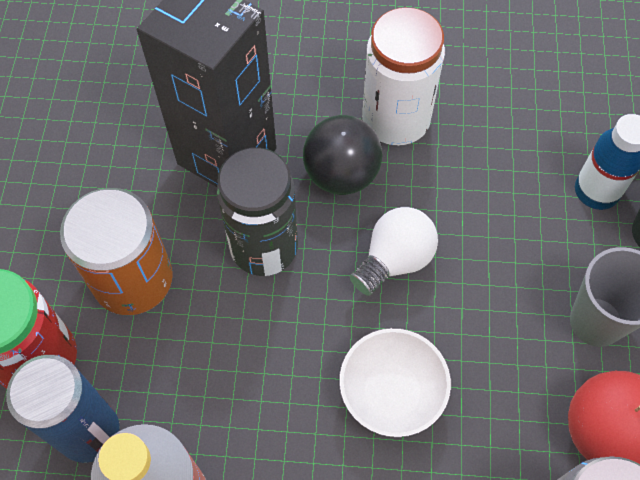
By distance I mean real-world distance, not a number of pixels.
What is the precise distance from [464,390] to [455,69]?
13.36 inches

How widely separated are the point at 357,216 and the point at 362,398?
177mm

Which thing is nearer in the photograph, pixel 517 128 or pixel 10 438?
pixel 10 438

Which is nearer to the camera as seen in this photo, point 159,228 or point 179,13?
point 179,13

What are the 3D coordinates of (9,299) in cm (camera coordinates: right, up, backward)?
(-23.4, -4.5, -64.1)

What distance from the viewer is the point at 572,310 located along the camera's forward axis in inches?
29.55

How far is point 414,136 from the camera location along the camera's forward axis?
827mm

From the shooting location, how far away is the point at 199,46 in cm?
64.1

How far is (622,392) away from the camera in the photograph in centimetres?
66.0

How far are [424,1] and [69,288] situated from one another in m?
0.477

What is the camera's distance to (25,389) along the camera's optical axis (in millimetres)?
600

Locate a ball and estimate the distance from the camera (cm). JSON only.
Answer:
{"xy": [342, 154], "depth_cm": 75.7}

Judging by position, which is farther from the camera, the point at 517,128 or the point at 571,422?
the point at 517,128

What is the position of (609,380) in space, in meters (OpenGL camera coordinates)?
(0.229, -0.111, -0.673)

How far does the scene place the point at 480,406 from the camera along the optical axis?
2.393ft

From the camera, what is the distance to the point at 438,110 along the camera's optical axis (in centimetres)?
85.9

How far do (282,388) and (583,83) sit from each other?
44.0cm

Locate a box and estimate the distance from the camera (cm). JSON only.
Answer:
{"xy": [210, 79], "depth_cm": 64.7}

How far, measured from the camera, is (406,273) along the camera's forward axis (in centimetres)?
78.3
